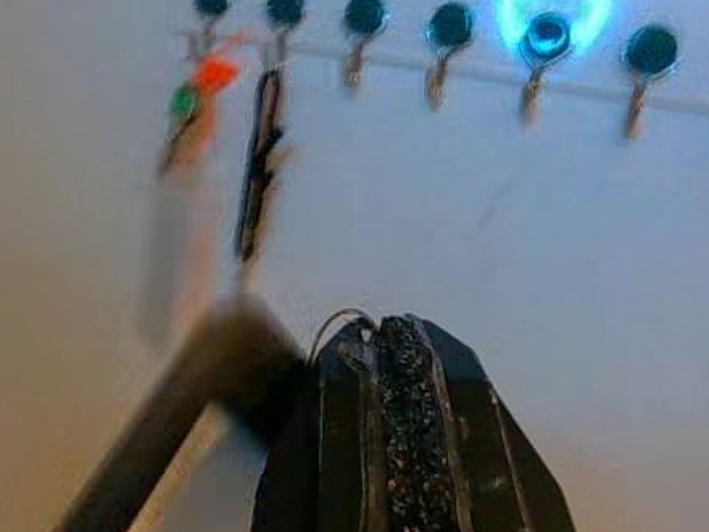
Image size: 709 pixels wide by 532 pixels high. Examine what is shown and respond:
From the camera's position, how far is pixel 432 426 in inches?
3.08

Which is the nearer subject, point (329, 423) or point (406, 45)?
point (329, 423)

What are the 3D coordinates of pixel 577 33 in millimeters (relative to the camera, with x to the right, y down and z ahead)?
(89, -94, 267)

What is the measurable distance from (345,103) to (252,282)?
0.098m

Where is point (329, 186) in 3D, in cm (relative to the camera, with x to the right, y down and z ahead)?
(-1.2, -3.8, 30.7)

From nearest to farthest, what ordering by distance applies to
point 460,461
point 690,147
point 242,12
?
point 460,461
point 690,147
point 242,12

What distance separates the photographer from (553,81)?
27.1 cm

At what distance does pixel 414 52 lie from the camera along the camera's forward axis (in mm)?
290

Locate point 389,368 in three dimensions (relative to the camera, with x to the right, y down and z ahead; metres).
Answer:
(0.004, 0.013, 0.087)

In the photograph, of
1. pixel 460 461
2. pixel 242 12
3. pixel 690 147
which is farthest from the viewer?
pixel 242 12

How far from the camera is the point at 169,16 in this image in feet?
1.081

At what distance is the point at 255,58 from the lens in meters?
0.316

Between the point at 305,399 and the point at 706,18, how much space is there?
241mm

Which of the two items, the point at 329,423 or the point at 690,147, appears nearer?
the point at 329,423

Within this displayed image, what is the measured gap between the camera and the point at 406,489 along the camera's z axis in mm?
71

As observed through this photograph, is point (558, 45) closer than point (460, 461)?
No

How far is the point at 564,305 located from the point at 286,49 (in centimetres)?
17.3

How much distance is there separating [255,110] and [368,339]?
0.246 meters

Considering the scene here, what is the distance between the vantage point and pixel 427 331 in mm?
95

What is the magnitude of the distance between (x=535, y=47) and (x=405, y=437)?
236mm

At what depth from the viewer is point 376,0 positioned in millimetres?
293

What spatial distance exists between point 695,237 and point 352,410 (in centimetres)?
22.3

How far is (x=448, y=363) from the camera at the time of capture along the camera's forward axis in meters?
0.088
